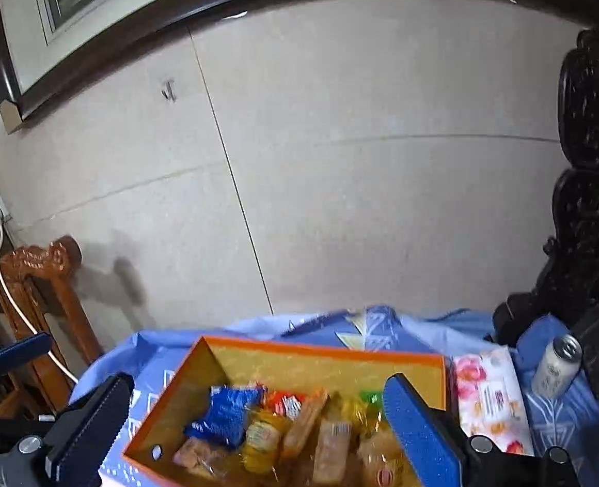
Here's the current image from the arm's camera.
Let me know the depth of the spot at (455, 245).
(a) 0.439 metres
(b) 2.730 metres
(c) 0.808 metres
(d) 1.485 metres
a
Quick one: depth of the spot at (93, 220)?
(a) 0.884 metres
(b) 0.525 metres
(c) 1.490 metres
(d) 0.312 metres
b
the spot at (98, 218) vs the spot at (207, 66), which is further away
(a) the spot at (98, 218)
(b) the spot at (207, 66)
a
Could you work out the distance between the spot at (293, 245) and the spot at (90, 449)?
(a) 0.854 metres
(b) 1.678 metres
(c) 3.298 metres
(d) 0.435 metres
d
